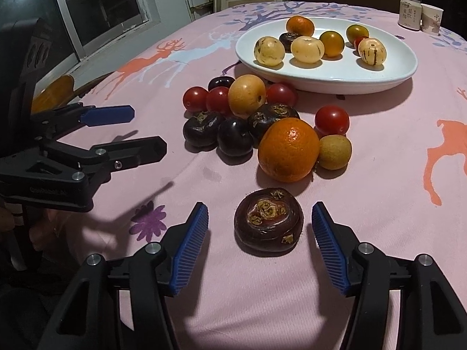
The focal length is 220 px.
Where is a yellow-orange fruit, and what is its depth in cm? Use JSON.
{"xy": [246, 96], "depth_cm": 19.0}
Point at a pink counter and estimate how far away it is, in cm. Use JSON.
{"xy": [382, 193], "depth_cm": 13.8}
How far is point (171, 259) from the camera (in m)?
0.071
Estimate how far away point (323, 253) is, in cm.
9.2
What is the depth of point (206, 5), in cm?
144.3
